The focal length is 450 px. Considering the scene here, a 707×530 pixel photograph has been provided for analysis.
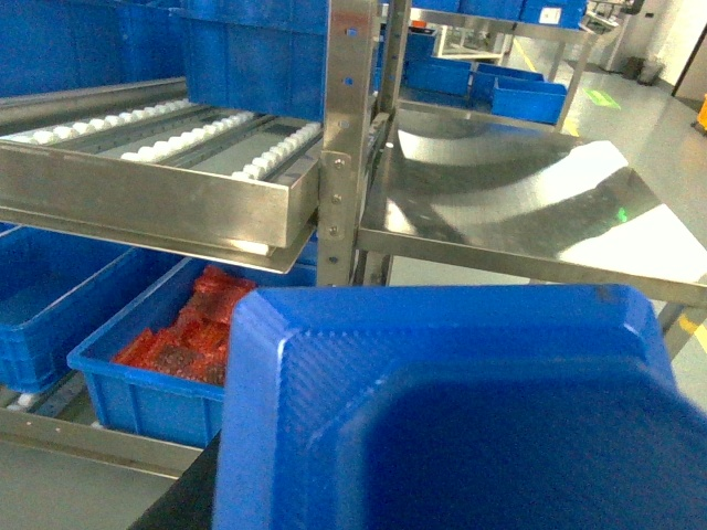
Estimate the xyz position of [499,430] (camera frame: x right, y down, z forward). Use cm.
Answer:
(1.7, 1.9, 5.6)

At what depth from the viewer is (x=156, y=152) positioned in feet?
1.965

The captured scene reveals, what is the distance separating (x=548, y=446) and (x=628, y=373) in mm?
16

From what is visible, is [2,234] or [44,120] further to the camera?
[2,234]

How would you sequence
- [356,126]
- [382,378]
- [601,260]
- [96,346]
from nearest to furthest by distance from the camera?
[382,378], [356,126], [601,260], [96,346]

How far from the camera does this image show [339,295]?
79 mm

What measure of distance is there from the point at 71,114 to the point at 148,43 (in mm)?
345

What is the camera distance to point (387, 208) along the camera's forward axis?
2.362ft

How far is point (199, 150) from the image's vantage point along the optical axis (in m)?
0.703

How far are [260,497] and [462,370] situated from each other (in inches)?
1.29

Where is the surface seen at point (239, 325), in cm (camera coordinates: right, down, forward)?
(-2.3, 0.9, 8.1)

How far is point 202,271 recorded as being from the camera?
1.143 meters

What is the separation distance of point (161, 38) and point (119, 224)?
738 millimetres

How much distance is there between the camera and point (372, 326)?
0.226ft

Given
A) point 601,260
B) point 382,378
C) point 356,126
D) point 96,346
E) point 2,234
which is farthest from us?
point 2,234

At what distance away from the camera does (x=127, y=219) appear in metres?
0.490

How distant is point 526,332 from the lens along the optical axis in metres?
0.067

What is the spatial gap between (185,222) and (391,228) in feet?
0.989

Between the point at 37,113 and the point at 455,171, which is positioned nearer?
the point at 37,113

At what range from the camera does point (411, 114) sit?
1.143 meters

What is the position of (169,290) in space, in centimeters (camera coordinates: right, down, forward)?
(-43.7, 3.2, 100.3)

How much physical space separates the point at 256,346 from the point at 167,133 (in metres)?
0.901

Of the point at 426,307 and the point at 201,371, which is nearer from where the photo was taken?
the point at 426,307
